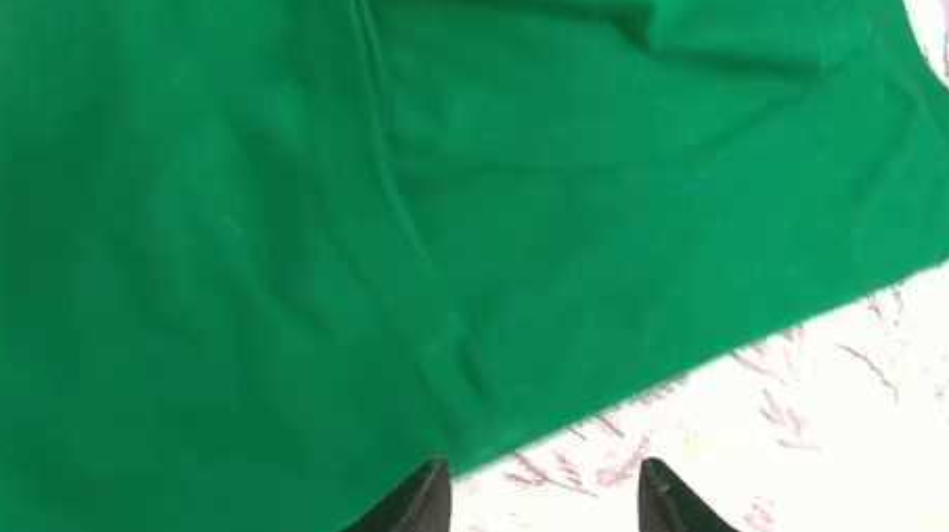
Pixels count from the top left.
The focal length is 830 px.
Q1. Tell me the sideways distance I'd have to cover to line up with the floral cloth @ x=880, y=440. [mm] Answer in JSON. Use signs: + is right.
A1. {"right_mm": 135}

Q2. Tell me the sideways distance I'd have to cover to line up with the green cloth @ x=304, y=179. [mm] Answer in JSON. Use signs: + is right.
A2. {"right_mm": -70}

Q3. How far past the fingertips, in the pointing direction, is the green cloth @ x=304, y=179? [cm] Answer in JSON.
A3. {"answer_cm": 11.3}

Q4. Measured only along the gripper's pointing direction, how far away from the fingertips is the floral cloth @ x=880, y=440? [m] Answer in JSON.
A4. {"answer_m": 0.112}

